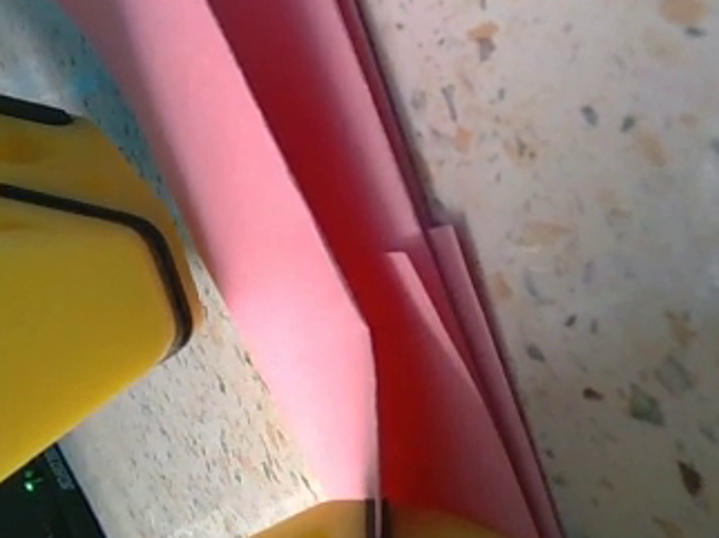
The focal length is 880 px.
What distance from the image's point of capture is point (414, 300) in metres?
0.08

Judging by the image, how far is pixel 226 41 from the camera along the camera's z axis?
8.7cm

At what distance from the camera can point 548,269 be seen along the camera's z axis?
0.07 meters

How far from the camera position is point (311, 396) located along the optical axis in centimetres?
10.6

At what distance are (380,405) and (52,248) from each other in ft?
0.12

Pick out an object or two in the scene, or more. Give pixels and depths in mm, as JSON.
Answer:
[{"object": "pink paper", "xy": [213, 106], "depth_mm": 95}]

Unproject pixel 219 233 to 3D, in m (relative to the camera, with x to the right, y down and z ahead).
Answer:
(-0.017, -0.004, 0.107)

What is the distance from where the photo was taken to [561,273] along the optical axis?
6.6 cm

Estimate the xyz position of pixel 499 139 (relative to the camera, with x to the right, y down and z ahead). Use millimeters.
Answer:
(11, -10, 67)

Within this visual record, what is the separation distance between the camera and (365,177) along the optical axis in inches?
3.22

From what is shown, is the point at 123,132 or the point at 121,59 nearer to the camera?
the point at 121,59

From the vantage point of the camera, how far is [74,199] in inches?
3.87

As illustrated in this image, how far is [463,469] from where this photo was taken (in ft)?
0.28

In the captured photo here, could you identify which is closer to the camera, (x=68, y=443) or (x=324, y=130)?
(x=324, y=130)

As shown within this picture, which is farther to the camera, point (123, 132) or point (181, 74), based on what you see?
point (123, 132)

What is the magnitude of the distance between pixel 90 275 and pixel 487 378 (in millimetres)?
41

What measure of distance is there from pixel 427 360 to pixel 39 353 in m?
0.04
